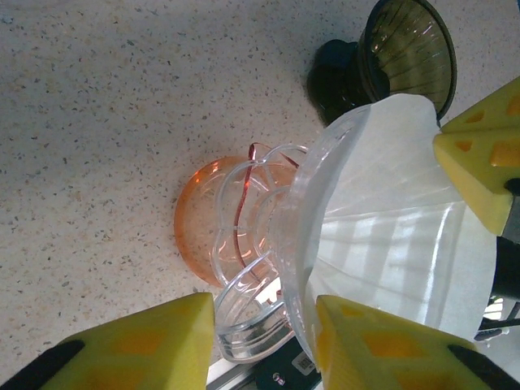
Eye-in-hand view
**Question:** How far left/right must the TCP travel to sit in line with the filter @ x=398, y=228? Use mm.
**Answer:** Right: 67mm.

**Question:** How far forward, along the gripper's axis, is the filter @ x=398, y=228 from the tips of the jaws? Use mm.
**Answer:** 66mm.

